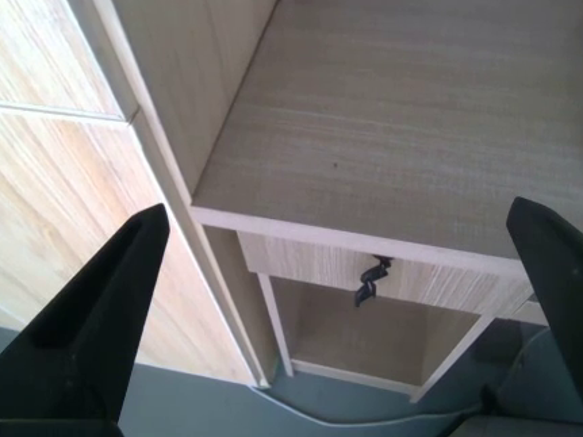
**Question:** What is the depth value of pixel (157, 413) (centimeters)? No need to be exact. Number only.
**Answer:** 99

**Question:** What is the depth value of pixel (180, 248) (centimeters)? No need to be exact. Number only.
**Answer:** 45

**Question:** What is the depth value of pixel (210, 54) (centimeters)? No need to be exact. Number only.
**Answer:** 39

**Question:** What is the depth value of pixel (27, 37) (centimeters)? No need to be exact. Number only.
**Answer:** 26

